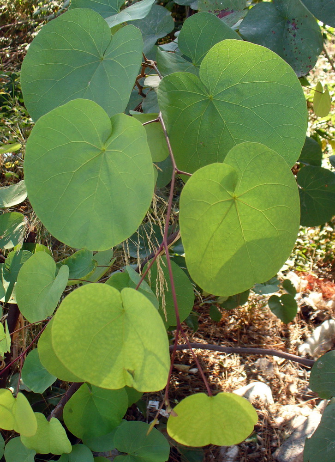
Which is nearer to us in this shot, the spot at pixel (33, 52) or the spot at pixel (201, 178)? Reply in plain English.
Closer: the spot at pixel (201, 178)
I'm checking: the heart-shaped leaf seen at (239, 219) further than 200 millimetres from the camera?
Yes
Compute the depth of the spot at pixel (268, 184) in camera coordinates. No need to be exact. Reply in plain English.
Somewhere near 331 millimetres.
Given 200 millimetres, is the spot at pixel (84, 349) nearer the camera than that?
No
